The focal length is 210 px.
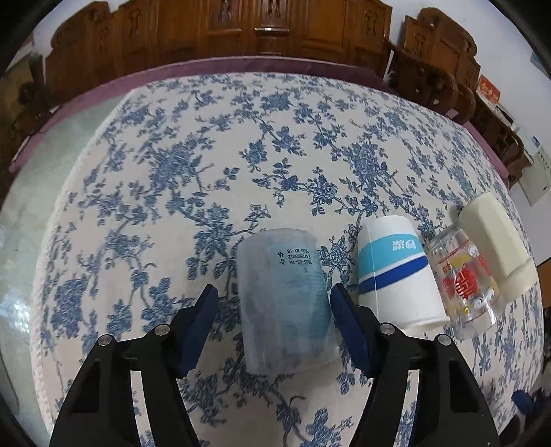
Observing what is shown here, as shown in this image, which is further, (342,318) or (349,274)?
(349,274)

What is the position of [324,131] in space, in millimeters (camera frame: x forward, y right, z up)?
(261, 69, 141)

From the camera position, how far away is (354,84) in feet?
1.231

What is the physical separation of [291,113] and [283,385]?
0.325m

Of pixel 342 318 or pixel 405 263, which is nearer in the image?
pixel 342 318

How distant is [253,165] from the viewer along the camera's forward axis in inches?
8.63

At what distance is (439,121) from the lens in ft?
1.241

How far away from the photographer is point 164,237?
172 mm

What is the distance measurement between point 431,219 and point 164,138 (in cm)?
36.0

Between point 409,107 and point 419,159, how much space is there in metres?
0.238

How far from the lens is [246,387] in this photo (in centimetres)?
12.4

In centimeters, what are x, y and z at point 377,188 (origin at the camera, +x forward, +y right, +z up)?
(22.1, 11.8, 5.3)

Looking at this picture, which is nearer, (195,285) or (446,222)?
(195,285)

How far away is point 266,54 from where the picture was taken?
2.379 ft

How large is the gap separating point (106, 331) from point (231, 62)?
959mm

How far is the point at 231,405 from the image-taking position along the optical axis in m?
0.115

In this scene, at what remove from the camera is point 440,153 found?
0.292 meters

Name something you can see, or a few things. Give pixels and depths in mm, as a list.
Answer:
- translucent bluish plastic cup (286, 303): 107 mm
